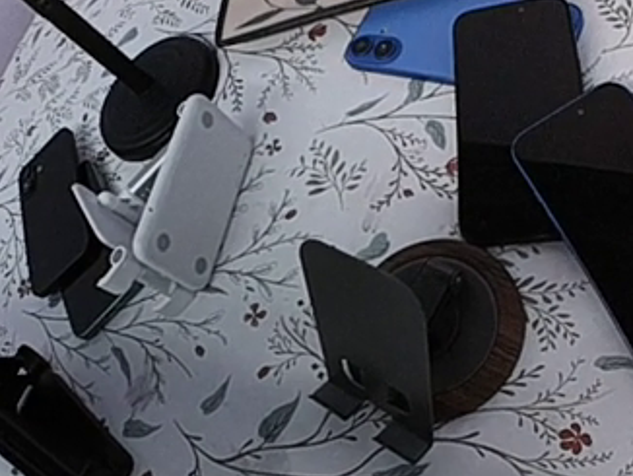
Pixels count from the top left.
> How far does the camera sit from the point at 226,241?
Approximately 41.4 centimeters
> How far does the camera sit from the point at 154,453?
Approximately 37.4 centimeters
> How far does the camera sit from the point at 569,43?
Approximately 33.4 centimeters
